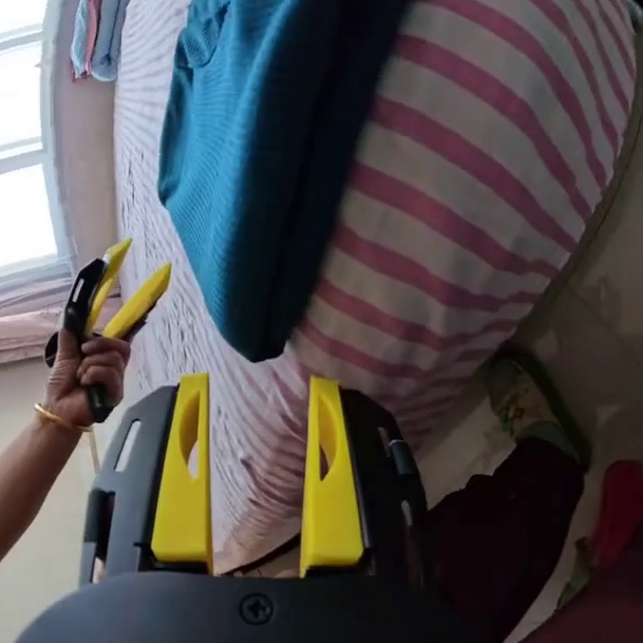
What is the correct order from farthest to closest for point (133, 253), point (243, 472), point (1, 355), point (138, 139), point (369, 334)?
1. point (1, 355)
2. point (133, 253)
3. point (138, 139)
4. point (243, 472)
5. point (369, 334)

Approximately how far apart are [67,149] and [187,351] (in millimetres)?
1908

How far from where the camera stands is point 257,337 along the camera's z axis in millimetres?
200

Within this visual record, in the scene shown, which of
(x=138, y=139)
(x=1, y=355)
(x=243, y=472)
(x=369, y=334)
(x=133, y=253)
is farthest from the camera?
(x=1, y=355)

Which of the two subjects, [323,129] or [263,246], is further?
[263,246]

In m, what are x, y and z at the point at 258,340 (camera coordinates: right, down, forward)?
(-0.044, 0.012, 0.202)

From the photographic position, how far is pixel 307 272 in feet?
0.61

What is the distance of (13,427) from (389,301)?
2.58m

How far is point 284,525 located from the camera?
1.739 feet

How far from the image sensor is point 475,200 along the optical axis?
148mm

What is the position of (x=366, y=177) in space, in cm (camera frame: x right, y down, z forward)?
(2.6, -7.7, 15.3)

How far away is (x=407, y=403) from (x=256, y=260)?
203 mm

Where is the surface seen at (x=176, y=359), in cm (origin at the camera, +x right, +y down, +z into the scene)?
(-39.1, 9.4, 73.5)

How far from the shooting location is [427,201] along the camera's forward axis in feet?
0.50

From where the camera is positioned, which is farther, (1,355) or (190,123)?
(1,355)

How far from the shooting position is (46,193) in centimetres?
144.5

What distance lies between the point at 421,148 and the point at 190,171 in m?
0.24

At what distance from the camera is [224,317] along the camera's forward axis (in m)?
0.19

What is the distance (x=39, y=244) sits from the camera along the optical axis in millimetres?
1617

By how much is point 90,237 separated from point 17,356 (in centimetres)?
119.5

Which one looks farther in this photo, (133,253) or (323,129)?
(133,253)

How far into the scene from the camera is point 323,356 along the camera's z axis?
0.23 metres

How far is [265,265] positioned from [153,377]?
1.38 meters
